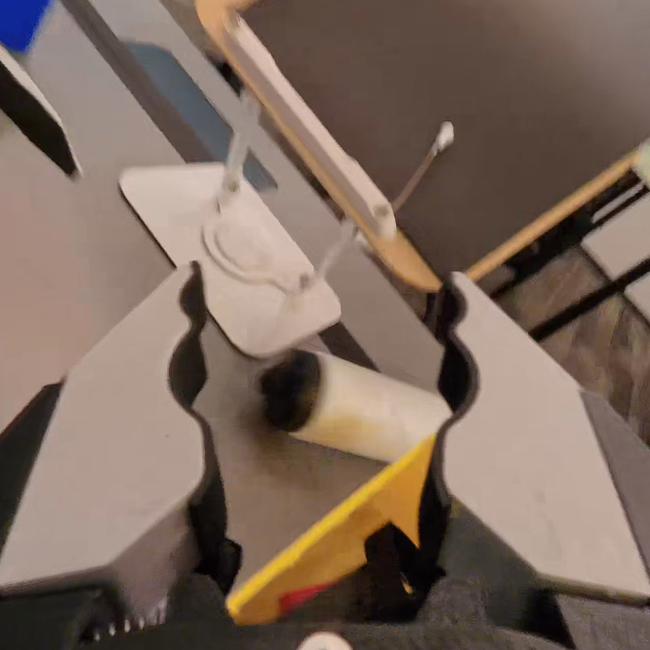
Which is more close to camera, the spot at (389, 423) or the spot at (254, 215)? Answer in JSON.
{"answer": "spot at (389, 423)"}
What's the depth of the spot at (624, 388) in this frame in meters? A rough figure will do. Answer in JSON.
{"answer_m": 3.01}
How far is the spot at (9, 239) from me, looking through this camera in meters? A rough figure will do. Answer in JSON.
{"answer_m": 0.37}
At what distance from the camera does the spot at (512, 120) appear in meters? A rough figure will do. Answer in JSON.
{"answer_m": 0.39}
